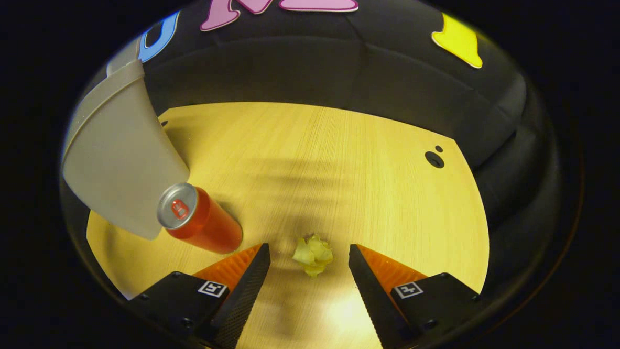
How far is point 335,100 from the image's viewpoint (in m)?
0.39

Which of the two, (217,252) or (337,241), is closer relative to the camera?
(217,252)

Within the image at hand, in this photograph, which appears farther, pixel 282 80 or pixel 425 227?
pixel 282 80

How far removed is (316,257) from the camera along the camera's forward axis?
0.16 m

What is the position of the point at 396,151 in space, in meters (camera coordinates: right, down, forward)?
(0.188, -0.058, 0.325)

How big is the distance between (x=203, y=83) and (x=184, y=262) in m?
0.53

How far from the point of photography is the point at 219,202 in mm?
232

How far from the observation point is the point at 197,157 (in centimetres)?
29.5

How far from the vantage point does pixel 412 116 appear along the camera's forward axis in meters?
0.37

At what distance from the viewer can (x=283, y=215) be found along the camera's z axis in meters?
0.23

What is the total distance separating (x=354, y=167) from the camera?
28.9 centimetres

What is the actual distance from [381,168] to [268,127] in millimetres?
258

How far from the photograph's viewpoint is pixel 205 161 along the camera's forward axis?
28.8 centimetres

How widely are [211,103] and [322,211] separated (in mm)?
546

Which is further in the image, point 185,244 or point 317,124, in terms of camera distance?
point 317,124

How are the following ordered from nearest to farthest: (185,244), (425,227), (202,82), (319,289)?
1. (319,289)
2. (185,244)
3. (425,227)
4. (202,82)

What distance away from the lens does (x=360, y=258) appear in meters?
0.11

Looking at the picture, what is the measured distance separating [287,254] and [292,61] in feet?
1.38

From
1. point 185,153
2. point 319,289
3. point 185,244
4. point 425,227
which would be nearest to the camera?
point 319,289

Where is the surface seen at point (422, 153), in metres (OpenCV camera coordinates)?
(0.266, -0.059, 0.328)

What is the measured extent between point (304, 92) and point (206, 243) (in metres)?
0.42

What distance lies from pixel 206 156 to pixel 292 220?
0.760ft

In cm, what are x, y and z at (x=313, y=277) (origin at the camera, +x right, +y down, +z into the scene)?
(0.6, 14.3, 16.9)
